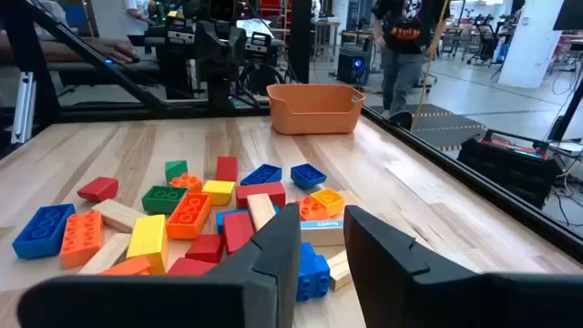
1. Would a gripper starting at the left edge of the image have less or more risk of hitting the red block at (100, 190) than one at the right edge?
more
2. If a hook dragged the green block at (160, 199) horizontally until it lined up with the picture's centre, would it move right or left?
right
